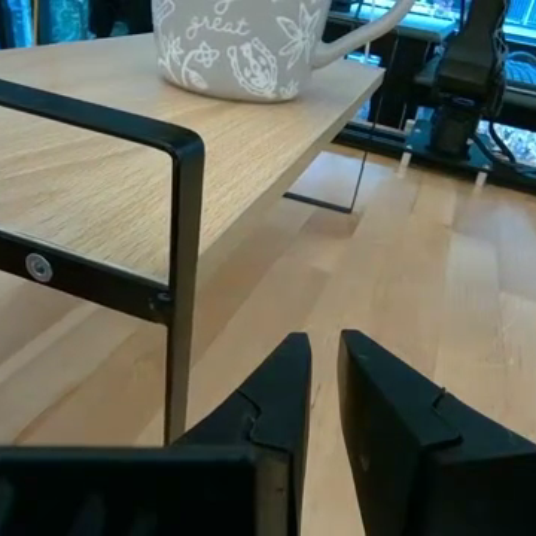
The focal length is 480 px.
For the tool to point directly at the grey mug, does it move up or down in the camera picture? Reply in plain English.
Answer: In this camera frame, the fingers aim at the grey mug once they move up.
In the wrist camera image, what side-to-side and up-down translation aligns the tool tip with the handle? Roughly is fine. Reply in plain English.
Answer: For a straight-on approach to the handle, shift the end effector 16 millimeters right and 80 millimeters up.
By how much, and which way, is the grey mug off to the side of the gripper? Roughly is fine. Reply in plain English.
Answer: The left/right displacement of the grey mug relative to the tool tip is 29 millimeters left.
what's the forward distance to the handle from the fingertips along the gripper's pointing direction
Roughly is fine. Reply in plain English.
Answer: Ignoring sideways offset, the handle is ahead of the fingertips along the approach axis by 194 millimeters.
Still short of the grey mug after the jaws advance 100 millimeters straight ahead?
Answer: Yes
